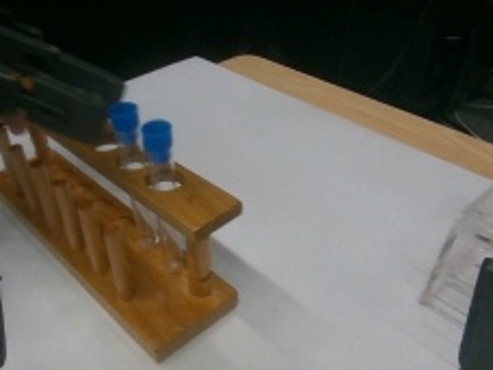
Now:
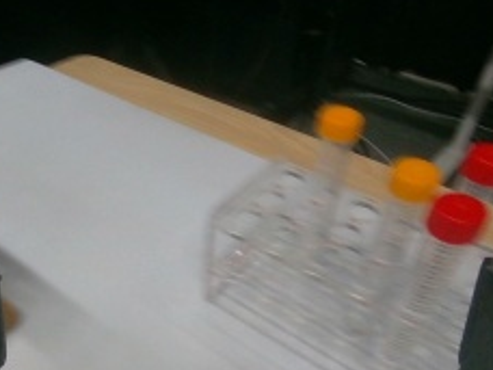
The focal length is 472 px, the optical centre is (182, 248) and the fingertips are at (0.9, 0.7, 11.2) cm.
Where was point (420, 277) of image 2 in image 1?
out of view
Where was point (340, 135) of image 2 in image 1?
out of view
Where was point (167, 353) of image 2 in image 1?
[387, 350]
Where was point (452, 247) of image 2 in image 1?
out of view
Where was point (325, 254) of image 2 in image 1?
out of view
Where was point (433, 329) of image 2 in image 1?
out of view
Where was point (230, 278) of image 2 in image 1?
[444, 282]
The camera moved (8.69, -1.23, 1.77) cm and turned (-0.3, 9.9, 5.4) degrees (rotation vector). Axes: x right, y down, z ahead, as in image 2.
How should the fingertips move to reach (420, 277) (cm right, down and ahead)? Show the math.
In image 1: out of view, so can't triangulate
Depth ≈ 20.6 cm
Right of the camera = (x - centre x) × depth / focal length = (420 - 182) × 20.6 / 472 = 10.4 cm
Down from the camera = (y - centre y) × depth / focal length = (277 - 248) × 20.6 / 472 = 1.3 cm
From the fingertips = (right, down, depth) - fingertips = (10.4, 1.3, 20.6) - (0.9, 0.7, 11.2) = (9.5, 0.6, 9.4) cm
Between the fingers? no
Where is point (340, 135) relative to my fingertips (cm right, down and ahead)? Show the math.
In image 1: out of view, so can't triangulate
Depth ≈ 24.3 cm
Right of the camera = (x - centre x) × depth / focal length = (340 - 182) × 24.3 / 472 = 8.1 cm
Down from the camera = (y - centre y) × depth / focal length = (135 - 248) × 24.3 / 472 = -5.8 cm
From the fingertips = (right, down, depth) - fingertips = (8.1, -5.8, 24.3) - (0.9, 0.7, 11.2) = (7.2, -6.5, 13.1) cm
Between the fingers? no
